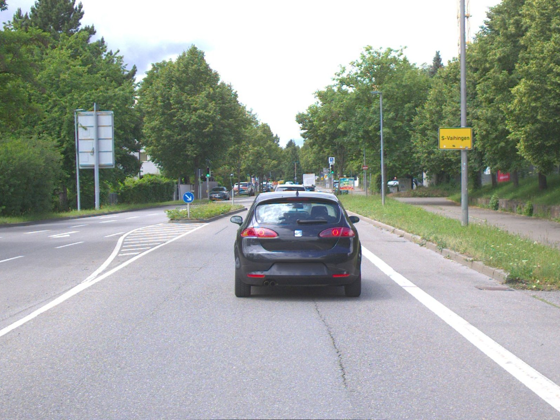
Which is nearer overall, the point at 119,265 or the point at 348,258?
the point at 348,258

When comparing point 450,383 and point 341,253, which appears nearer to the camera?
point 450,383

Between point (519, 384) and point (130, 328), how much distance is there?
16.3 ft

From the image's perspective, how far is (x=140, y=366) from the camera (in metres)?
10.3

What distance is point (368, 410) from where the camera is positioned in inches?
328

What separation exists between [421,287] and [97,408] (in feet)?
34.0

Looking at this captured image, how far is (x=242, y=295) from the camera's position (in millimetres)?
16755

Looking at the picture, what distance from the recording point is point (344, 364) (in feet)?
34.2

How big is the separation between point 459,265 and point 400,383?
13.7 m

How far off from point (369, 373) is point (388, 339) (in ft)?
6.84

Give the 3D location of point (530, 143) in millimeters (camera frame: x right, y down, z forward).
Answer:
(9525, -2514, 45549)

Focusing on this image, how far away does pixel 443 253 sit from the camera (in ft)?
86.7

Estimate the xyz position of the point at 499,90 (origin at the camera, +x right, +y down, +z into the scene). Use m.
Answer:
(9.77, -5.29, 53.34)

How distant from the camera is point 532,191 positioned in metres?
66.3

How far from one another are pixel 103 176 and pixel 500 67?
105ft

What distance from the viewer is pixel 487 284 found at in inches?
741

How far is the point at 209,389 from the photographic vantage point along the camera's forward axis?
9.21 m

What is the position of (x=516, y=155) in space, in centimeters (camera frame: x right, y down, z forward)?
(1071, -244, 5445)

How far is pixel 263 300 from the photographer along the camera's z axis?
15905 millimetres

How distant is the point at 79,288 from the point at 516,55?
3909cm

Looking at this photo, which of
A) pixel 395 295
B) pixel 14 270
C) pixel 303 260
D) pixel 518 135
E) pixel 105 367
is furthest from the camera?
pixel 518 135

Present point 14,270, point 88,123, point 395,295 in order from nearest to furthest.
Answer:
point 395,295 < point 14,270 < point 88,123

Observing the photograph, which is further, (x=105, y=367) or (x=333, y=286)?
(x=333, y=286)
